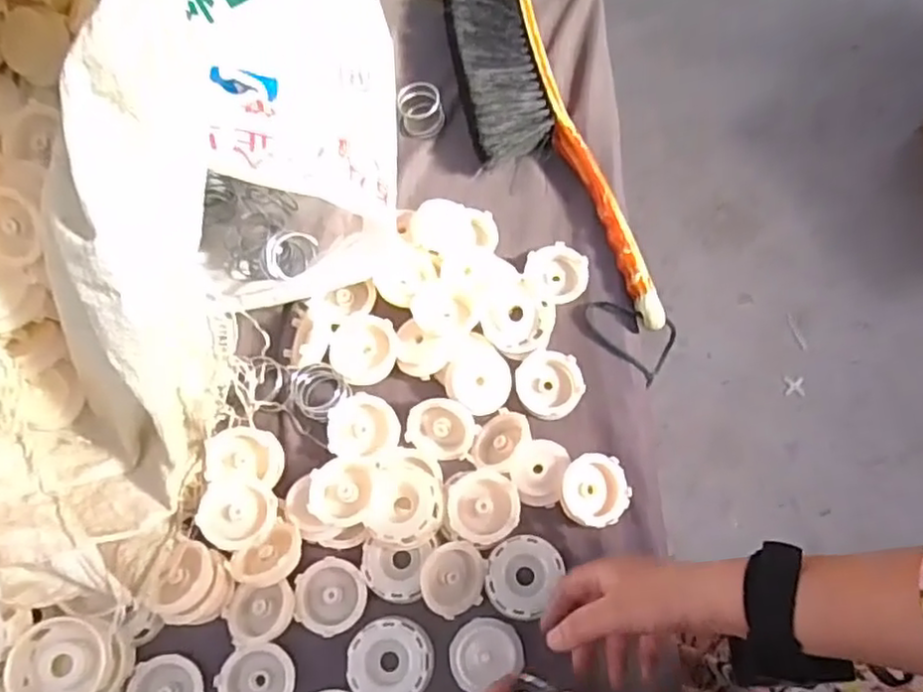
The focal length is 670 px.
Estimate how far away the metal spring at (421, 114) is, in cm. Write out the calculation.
Edges: (421, 81), (421, 139)
Actual size ≈ 5.3 cm
Size in the image = 139 − 81 = 58 px
Distance from the camera = focal length × actual size / size in the image = 670 × 5.3 / 58 = 61.2 cm
